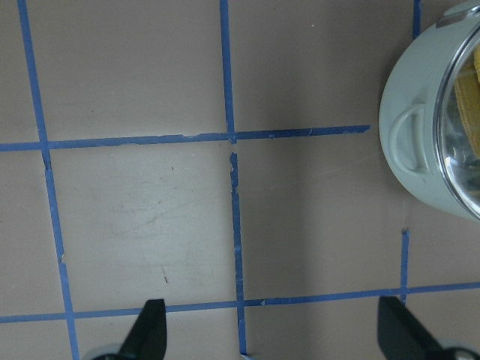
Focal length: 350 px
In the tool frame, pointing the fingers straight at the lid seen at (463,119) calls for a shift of 10 inches to the right and 4 inches up.
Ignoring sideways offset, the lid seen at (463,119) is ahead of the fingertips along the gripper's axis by 10 inches.
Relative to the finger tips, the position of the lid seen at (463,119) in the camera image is higher.
